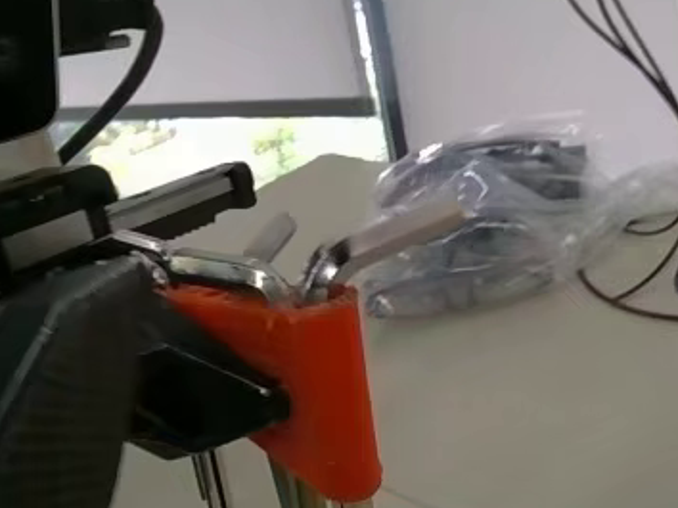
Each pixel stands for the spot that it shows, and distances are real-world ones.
Can you measure the spot at (253,424) to the spot at (518,81)?
Answer: approximately 73.4 centimeters
Can you measure the spot at (39,31) to the spot at (48,236)?
Answer: approximately 4.5 centimeters
Can you measure the spot at (527,62) to the spot at (286,363)?
Answer: approximately 72.4 centimeters
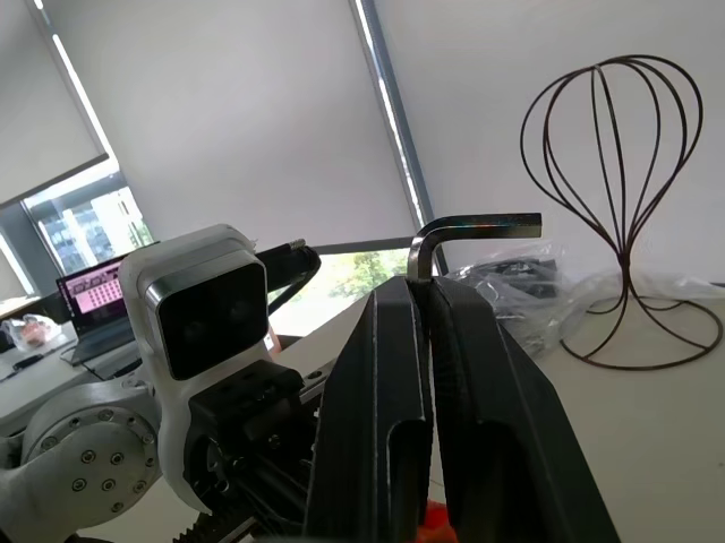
Can you measure the spot at (387,48) to the spot at (79,292)?
Answer: approximately 92.2 centimeters
Can you measure the spot at (276,467) to the spot at (28,525)?
Answer: approximately 12.5 centimeters
Can you measure the spot at (231,268) to the spot at (525,341)?
Answer: approximately 44.0 centimeters
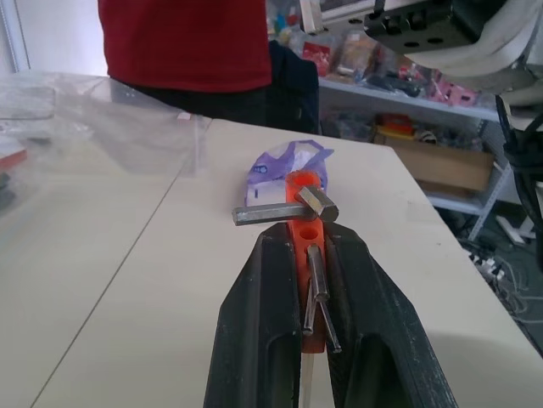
Can you measure the spot at (461,48) to the spot at (117,53)?
Answer: approximately 67.3 centimeters
Can you measure the spot at (82,300) to the spot at (4,174)?
Answer: approximately 16.2 centimeters
Can you measure the spot at (16,106) to the spot at (271,295)?
Answer: approximately 47.1 centimeters
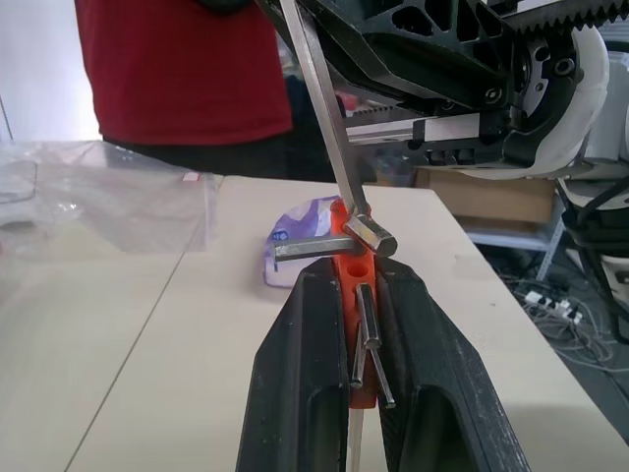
Can you measure the spot at (450,357) to the spot at (344,32)?
Answer: approximately 6.7 centimeters
Can you measure the spot at (334,277) to the spot at (32,310)?
Answer: approximately 36.1 centimeters
Can you measure the spot at (306,42) to the spot at (13,221)?
Answer: approximately 43.7 centimeters
